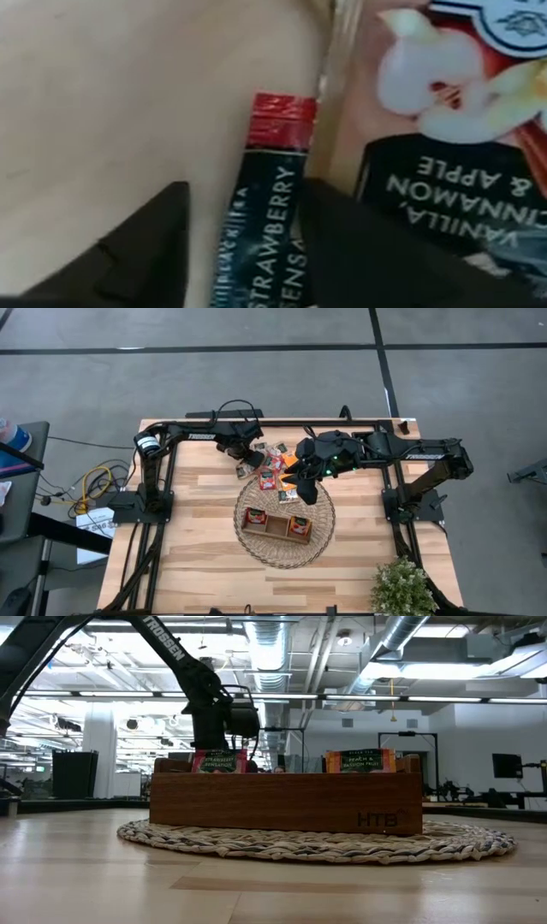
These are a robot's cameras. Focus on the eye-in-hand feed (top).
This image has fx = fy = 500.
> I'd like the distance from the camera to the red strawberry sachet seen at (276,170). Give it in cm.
9.9 centimeters
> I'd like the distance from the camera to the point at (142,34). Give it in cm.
9.7 centimeters
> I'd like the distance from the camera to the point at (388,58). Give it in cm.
9.0 centimeters
